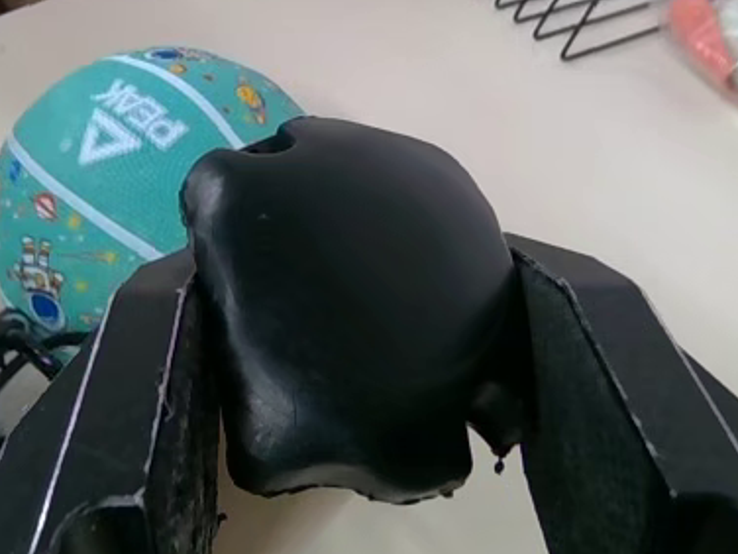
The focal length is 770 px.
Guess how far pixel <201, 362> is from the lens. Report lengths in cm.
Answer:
7.8
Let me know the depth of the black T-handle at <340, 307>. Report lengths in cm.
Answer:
7.9
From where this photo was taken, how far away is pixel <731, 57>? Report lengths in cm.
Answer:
51.5
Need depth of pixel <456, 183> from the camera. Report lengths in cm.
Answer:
9.4
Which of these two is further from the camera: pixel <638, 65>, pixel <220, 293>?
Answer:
pixel <638, 65>
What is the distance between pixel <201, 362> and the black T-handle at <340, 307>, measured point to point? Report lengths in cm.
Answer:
1.5
